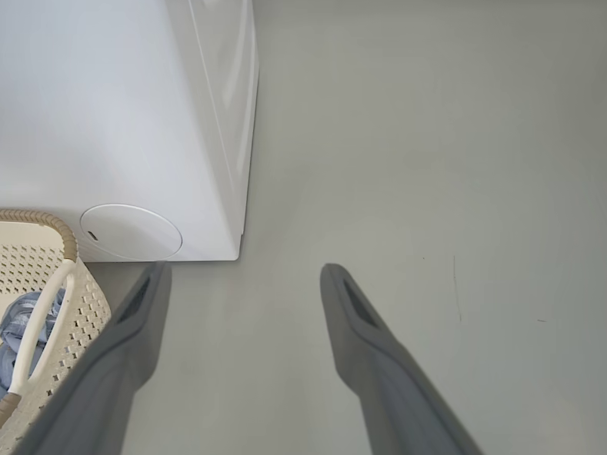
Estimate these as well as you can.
Operator: Tell me how far into the scene the surface at column 354, row 420 sits, measured from the camera. A rough figure will do. Answer in a sentence.
Robot: The distance from the camera to the surface at column 354, row 420 is 14 in.
Operator: Find the distance between the white washing machine at column 49, row 88 and the camera. A rough figure will do. Answer in a sentence.
Robot: From the viewpoint of this photo, the white washing machine at column 49, row 88 is 9 in away.
Operator: Judging from the image, how far is the surface at column 207, row 364 from the white washing machine at column 49, row 88? A rough figure will do. Answer in a sentence.
Robot: The distance from the surface at column 207, row 364 to the white washing machine at column 49, row 88 is 12 in.
Operator: From this vantage point, how far off is the surface at column 205, row 69? A rough figure will do. Answer in a sentence.
Robot: By my estimate, the surface at column 205, row 69 is 11 in from the camera.
Operator: depth from camera for the surface at column 38, row 171
A rough figure will do. Answer in a sentence.
Robot: The surface at column 38, row 171 appears at a camera distance of 11 in.
